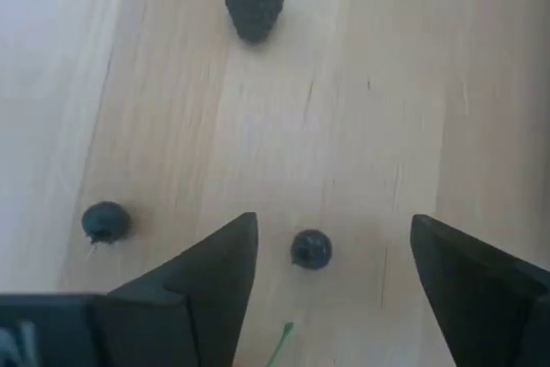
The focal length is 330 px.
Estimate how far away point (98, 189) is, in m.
0.13
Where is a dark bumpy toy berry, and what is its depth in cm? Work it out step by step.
Position in the image: (106, 218)
Opposite edges: (105, 202), (105, 242)
Size in pixels = 242 - 202 = 40 px
Real size ~ 1.4 cm
Depth = focal length * real size / size in pixels = 330 * 1.4 / 40 = 11.5 cm
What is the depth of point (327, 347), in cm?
12.5
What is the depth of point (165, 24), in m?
0.14
